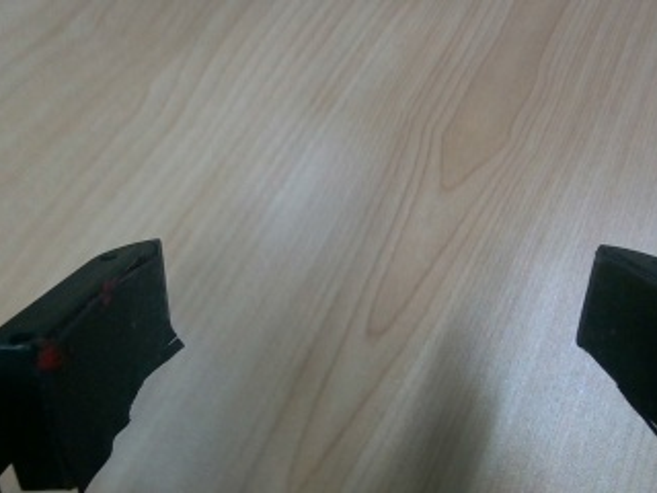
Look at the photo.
Q1. How far is the point at (376, 366) from me, looking through this camera? Reply in plain English.
A1. I'd say 132 millimetres.

Q2. What is the depth value of the point at (296, 226)? Reply in plain English.
A2. About 154 millimetres.

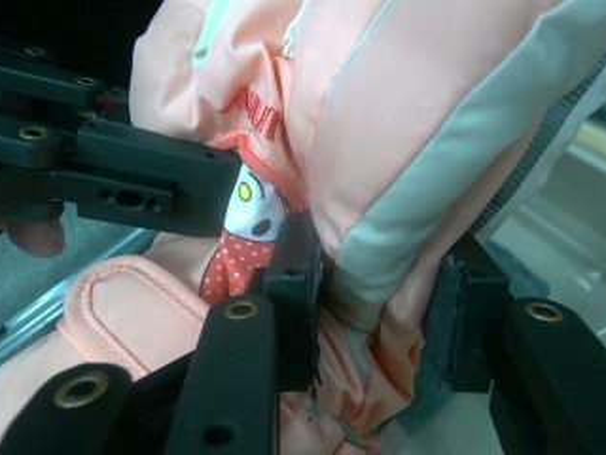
Q3. How far is the point at (237, 139) from me, looking through this camera? Reply in plain English.
A3. I'd say 95 millimetres.

Q4. What is the depth value of the point at (205, 107)? Reply in plain English.
A4. About 96 millimetres.

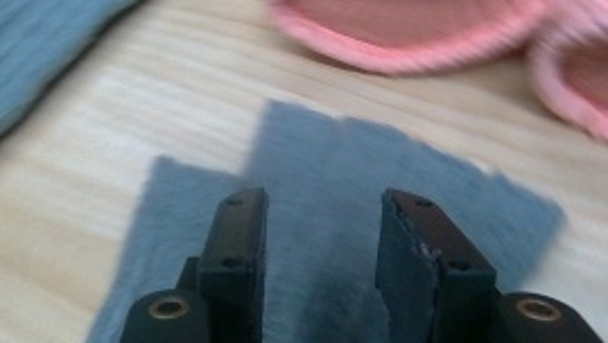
Q5. How far is the point at (487, 244) from me, looking through this camera? Reply in plain English.
A5. I'd say 134 millimetres.

Q6. What is the depth value of the point at (401, 224)? Reply in plain English.
A6. About 91 millimetres.

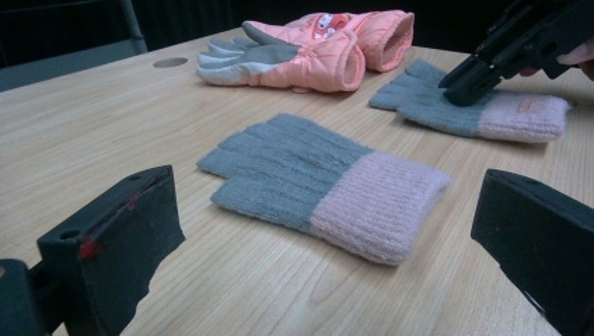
Q7. How far is the point at (114, 23) from me, looking through this camera? Reply in plain English.
A7. I'd say 1438 millimetres.

Q8. What is the depth value of the point at (136, 286)? Reply in plain English.
A8. About 70 millimetres.

